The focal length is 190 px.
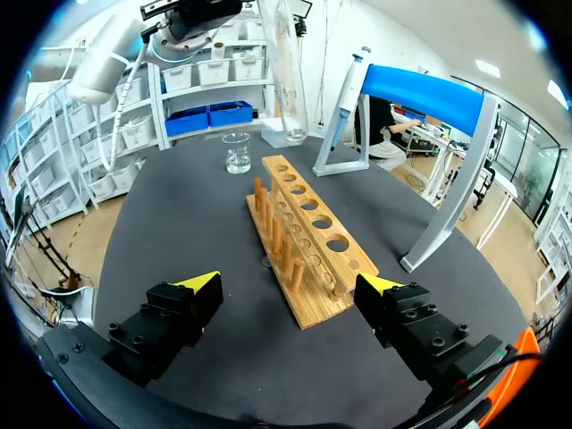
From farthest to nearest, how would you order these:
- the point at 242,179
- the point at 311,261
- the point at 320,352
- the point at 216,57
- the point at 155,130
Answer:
the point at 155,130
the point at 216,57
the point at 242,179
the point at 311,261
the point at 320,352

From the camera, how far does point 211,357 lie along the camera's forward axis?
142mm

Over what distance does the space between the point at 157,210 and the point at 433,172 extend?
6.400ft

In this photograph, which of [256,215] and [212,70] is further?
[212,70]

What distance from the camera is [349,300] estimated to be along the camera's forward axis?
0.190 metres

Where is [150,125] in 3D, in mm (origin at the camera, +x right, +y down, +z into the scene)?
(-1310, -782, 1292)

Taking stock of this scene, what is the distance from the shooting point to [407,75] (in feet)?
0.656

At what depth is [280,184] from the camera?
241 millimetres

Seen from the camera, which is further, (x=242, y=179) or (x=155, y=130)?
(x=155, y=130)

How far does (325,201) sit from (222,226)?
19.4 centimetres

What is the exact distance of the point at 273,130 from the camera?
20.44 inches

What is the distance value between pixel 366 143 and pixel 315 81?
227.4 centimetres

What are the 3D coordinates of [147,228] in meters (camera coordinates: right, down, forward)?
(-0.263, 0.037, 0.277)

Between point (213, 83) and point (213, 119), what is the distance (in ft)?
1.127

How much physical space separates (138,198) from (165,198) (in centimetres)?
9.2

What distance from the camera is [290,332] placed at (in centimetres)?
17.4

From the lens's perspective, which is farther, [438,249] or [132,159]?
[132,159]

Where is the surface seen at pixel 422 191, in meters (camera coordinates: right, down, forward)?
(1.601, -0.203, 1.863)

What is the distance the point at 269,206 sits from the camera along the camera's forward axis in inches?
9.43

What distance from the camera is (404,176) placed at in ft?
6.948

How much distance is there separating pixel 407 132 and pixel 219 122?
9.416ft

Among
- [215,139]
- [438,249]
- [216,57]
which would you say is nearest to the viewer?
[438,249]

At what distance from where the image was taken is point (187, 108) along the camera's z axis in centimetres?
175.2
